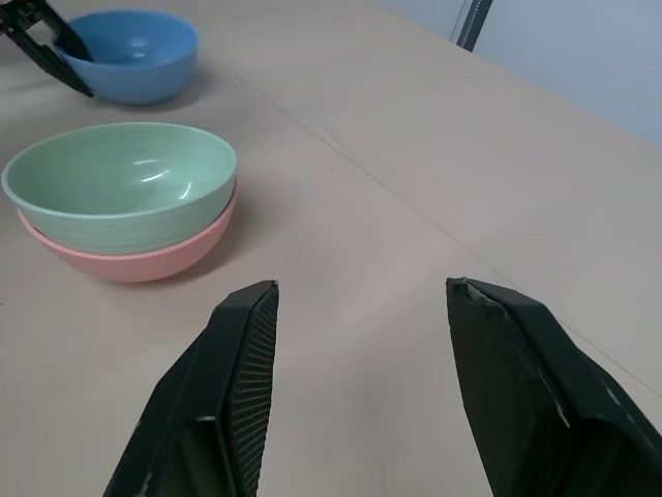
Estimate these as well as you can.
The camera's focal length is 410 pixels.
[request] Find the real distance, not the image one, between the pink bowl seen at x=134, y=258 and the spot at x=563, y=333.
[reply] ~21.9 centimeters
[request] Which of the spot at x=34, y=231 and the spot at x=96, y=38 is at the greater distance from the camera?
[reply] the spot at x=96, y=38
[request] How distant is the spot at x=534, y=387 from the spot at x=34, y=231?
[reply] ~26.3 centimeters
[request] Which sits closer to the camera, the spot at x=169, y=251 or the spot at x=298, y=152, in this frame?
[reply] the spot at x=169, y=251
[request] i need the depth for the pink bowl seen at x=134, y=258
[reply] ~22.9 centimeters
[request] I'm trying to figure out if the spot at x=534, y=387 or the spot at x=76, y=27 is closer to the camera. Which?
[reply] the spot at x=534, y=387
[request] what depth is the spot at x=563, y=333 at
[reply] ~6.6 centimeters
